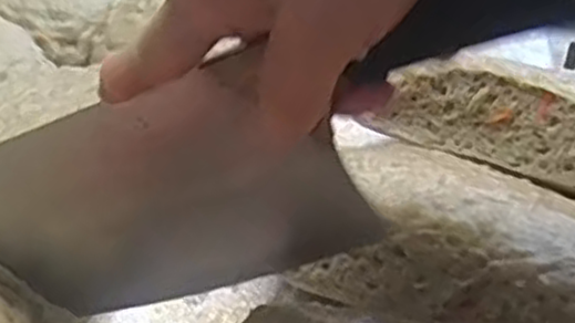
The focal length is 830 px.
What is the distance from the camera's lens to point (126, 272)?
35.2 cm

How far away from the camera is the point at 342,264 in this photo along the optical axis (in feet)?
1.06

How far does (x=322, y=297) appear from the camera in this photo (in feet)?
1.08

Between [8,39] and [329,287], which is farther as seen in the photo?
[8,39]

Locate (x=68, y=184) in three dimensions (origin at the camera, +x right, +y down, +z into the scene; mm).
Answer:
(-89, 9, 338)

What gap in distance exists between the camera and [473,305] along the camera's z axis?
29.4 cm

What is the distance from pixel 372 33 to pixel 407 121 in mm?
168

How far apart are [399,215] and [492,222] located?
3.4cm

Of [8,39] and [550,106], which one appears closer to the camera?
[550,106]

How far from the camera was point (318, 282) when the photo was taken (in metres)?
0.33

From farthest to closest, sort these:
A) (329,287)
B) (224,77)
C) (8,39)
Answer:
1. (8,39)
2. (329,287)
3. (224,77)

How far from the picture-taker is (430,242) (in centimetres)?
30.3

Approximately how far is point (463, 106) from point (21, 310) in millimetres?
215

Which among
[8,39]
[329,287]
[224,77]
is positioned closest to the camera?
[224,77]

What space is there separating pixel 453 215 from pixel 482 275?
0.084 ft

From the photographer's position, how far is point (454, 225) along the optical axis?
0.30 m

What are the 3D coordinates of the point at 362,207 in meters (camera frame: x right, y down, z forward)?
(0.027, 0.016, 0.293)

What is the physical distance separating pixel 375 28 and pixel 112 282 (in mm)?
182

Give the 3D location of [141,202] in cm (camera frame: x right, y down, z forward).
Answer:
(-5.8, 1.6, 32.9)

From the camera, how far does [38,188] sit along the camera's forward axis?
34.5 centimetres

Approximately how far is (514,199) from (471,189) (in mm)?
17

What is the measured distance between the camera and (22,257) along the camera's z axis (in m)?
0.37

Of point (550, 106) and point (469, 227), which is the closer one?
point (469, 227)
